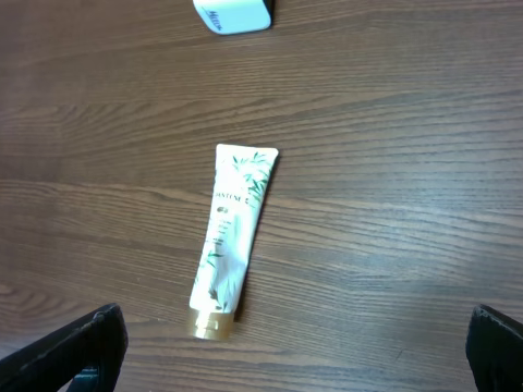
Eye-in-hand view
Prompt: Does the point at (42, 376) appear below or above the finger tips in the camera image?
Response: below

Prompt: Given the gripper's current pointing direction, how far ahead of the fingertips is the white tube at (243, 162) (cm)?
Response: roughly 30.6 cm

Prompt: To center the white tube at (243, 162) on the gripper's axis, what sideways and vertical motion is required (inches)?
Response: 2.3 in to the left, 2.5 in down

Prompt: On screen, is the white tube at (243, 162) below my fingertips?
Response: no

